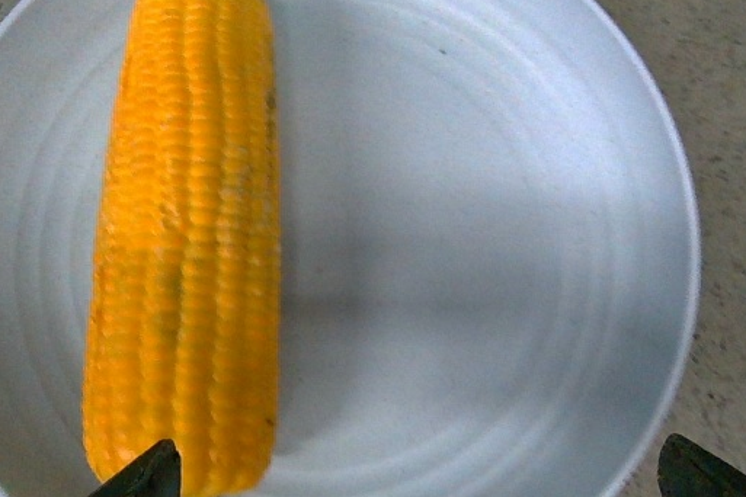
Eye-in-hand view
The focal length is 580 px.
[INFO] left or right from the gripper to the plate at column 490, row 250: right
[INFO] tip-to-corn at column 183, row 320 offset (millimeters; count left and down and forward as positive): (53, -1, 45)
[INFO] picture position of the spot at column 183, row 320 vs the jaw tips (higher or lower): higher
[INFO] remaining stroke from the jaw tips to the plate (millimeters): 99
